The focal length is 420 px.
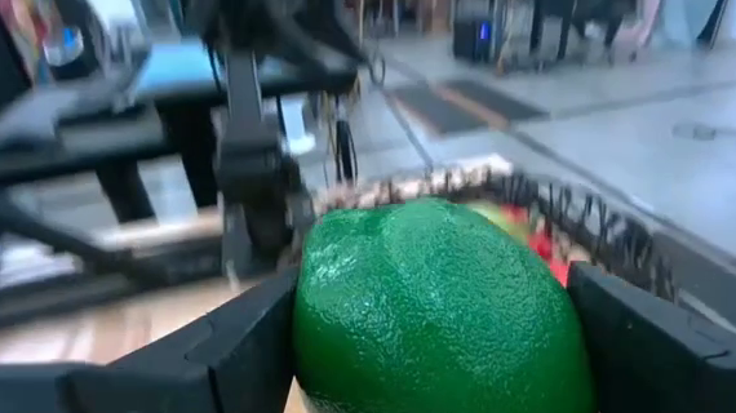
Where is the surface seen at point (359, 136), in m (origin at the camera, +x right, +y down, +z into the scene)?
(-0.060, -0.545, 3.265)

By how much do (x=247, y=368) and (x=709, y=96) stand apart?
456.4 cm

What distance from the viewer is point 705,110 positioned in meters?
3.17

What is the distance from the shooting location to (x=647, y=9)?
4553mm

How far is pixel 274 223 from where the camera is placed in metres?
0.50

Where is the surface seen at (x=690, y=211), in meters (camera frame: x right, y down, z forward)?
(1.642, 0.023, 2.036)

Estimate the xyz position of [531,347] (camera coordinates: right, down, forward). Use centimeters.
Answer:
(3.1, 2.7, 7.8)

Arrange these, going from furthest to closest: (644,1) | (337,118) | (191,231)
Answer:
(644,1) → (337,118) → (191,231)

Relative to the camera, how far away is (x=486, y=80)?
4301 mm

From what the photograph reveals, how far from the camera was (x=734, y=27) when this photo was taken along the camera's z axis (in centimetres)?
451.6

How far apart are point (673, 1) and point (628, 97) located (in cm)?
197.6

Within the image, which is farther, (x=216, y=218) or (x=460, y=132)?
(x=460, y=132)

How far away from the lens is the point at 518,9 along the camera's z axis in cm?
456.6

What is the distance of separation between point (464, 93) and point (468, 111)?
52.4 cm

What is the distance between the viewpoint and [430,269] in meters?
0.09

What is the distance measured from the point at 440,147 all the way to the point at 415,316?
9.560ft

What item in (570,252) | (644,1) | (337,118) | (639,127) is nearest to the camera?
(570,252)

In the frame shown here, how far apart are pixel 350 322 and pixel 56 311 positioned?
0.54 meters

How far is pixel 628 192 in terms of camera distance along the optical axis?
224.5 centimetres

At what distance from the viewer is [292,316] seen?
9.4 cm

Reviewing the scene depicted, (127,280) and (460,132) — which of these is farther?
(460,132)

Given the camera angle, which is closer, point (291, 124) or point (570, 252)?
point (570, 252)
